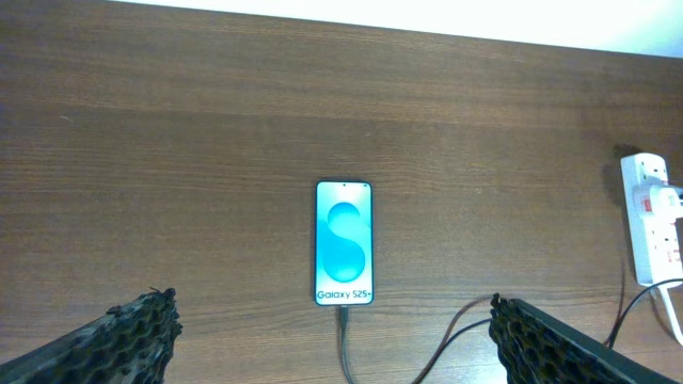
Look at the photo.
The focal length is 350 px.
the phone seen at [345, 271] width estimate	7 centimetres
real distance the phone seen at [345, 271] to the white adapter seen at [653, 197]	47 centimetres
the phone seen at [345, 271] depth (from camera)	44 centimetres
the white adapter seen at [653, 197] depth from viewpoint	50 centimetres
